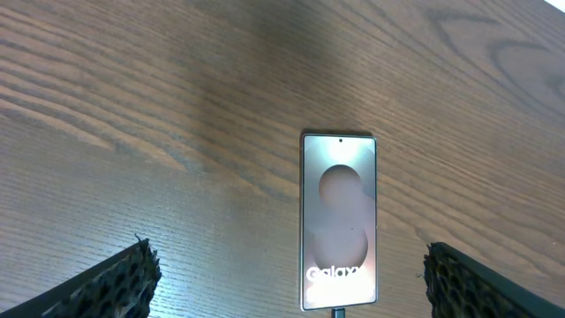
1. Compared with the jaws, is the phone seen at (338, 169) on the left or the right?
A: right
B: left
A
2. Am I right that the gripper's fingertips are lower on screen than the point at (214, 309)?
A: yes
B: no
B
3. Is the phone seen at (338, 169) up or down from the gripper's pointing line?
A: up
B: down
B
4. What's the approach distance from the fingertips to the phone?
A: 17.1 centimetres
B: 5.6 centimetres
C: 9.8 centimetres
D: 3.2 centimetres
A
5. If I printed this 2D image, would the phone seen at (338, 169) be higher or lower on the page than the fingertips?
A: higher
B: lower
A
